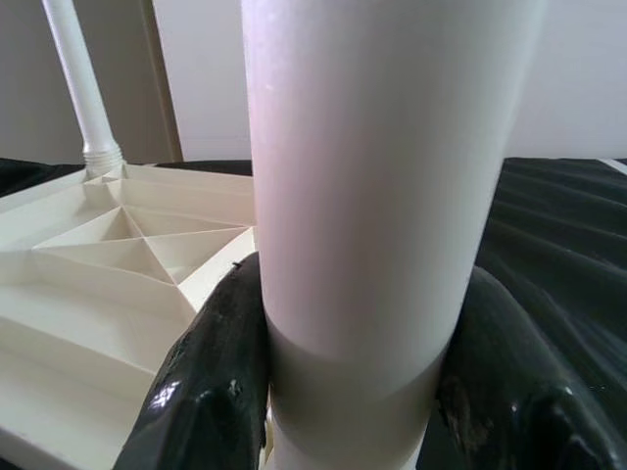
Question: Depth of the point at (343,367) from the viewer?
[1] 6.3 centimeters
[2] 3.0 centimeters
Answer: 1

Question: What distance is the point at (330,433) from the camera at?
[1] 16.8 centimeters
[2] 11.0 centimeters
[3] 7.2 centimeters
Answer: 3

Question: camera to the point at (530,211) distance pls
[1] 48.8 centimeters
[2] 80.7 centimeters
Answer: 1

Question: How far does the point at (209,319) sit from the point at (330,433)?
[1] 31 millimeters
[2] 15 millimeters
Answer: 1

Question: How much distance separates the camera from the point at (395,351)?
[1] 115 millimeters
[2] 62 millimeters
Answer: 2

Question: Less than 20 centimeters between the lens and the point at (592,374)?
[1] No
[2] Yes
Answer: 1

